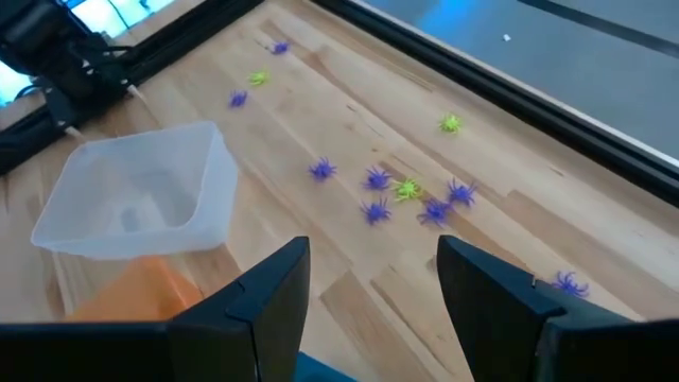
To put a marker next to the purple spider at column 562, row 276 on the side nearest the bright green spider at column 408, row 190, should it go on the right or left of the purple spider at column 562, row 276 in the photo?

left

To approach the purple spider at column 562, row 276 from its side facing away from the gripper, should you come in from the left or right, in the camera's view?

right

